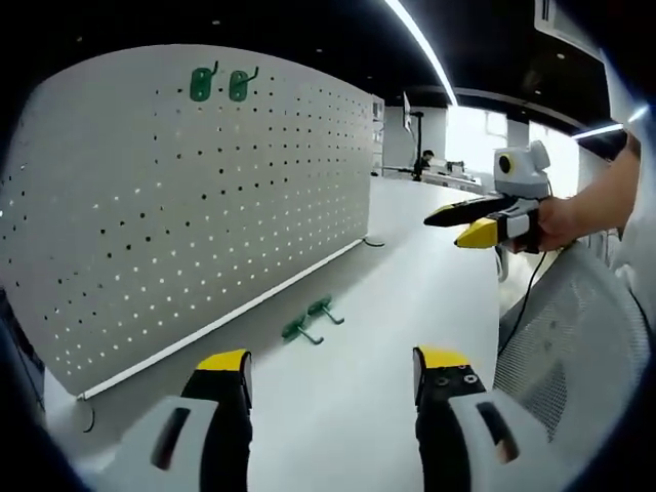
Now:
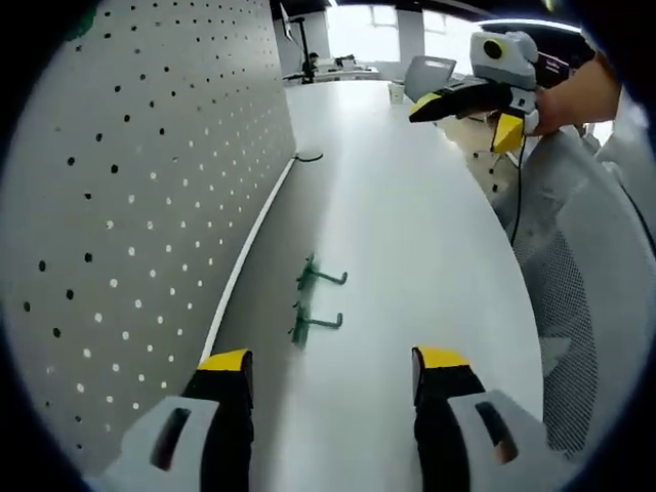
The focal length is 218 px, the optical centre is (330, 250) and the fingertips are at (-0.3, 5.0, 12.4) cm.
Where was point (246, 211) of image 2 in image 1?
[295, 262]
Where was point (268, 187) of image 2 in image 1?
[323, 252]
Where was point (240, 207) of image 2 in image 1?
[291, 256]
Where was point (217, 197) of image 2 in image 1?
[276, 242]
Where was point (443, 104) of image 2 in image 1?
[457, 215]
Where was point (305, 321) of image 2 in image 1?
[300, 330]
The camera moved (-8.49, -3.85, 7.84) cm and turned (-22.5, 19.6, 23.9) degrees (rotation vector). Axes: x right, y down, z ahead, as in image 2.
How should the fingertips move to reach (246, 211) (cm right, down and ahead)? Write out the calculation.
Match in image 1: (295, 262)
Lens distortion: too large to triangulate
Depth by eye ≈ 25.6 cm
Right of the camera ≈ -10.6 cm
Down from the camera ≈ -4.9 cm
From the fingertips = (right, down, depth) - fingertips = (-10.6, -4.9, 25.6) - (-0.3, 5.0, 12.4) = (-10.3, -9.9, 13.2) cm
Between the fingers? no
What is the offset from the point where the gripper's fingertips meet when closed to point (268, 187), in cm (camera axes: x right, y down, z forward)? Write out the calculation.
Match in image 1: (323, 252)
Lens distortion: too large to triangulate
Depth by eye ≈ 31.2 cm
Right of the camera ≈ -9.6 cm
Down from the camera ≈ -9.6 cm
From the fingertips = (right, down, depth) - fingertips = (-9.6, -9.6, 31.2) - (-0.3, 5.0, 12.4) = (-9.3, -14.6, 18.8) cm
Between the fingers? no
